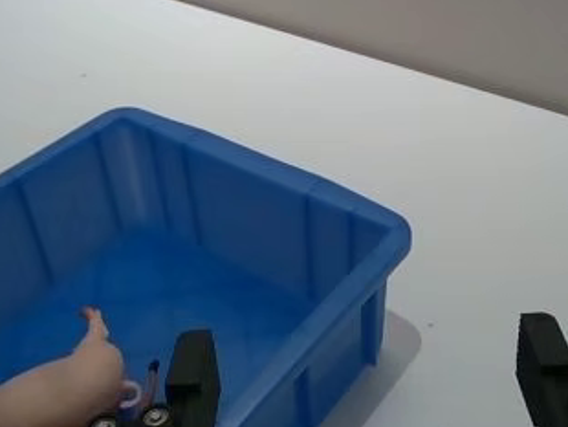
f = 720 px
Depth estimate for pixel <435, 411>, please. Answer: 31.0 cm.
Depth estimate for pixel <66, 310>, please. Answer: 36.4 cm.
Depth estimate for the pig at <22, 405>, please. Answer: 28.9 cm.
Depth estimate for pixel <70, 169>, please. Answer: 35.9 cm.
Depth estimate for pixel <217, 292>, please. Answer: 36.7 cm.
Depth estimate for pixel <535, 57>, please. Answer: 47.9 cm.
